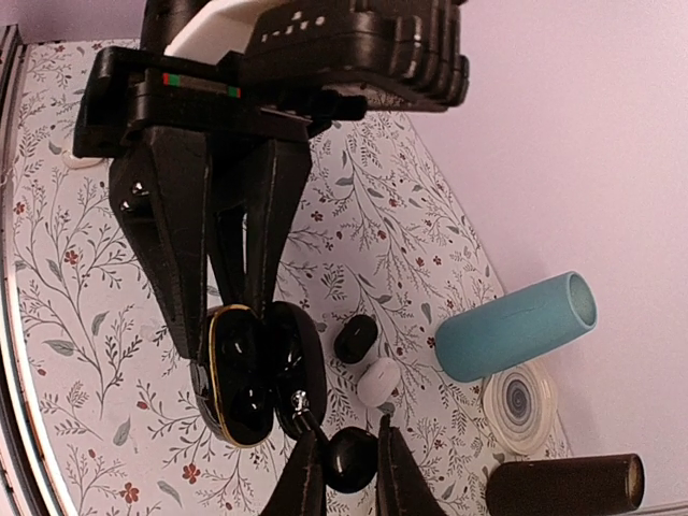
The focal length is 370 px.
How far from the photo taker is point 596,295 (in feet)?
1.649

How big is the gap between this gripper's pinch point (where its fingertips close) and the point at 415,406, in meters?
0.379

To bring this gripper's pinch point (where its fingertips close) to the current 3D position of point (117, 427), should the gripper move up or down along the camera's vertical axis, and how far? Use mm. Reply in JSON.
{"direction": "down", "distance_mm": 104}

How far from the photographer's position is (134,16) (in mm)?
474

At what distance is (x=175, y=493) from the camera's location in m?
0.262

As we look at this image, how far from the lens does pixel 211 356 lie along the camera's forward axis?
114 mm

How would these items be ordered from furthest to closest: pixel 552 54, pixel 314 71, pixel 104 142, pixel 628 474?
pixel 552 54 > pixel 628 474 > pixel 104 142 > pixel 314 71

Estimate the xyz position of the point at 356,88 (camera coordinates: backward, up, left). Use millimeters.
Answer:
(-77, 38, -3)

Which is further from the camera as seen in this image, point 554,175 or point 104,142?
point 554,175

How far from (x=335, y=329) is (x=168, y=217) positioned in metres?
0.345

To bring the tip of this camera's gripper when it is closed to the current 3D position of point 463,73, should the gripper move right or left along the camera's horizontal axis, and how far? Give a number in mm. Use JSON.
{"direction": "right", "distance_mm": 25}

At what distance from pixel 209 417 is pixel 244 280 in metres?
0.058

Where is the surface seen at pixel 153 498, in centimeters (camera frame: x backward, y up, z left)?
(-25.0, -21.9, 17.4)

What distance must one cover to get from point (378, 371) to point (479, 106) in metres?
0.499

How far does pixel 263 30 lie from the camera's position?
7.6 centimetres

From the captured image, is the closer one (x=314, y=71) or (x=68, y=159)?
(x=314, y=71)

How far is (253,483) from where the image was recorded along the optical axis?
302 mm

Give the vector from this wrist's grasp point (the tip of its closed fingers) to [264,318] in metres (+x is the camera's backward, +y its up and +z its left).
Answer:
(-0.039, 0.029, 0.031)

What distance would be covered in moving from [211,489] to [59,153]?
0.410m

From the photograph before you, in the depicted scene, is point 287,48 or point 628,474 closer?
point 287,48

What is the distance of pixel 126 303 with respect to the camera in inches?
12.55

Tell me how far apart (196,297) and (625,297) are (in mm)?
608

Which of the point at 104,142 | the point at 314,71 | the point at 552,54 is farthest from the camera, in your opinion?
the point at 552,54

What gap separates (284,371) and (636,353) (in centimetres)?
60.6

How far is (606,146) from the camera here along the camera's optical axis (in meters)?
0.448

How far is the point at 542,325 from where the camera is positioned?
0.352m

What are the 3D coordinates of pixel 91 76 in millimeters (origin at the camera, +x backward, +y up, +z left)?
(-85, 55, 78)
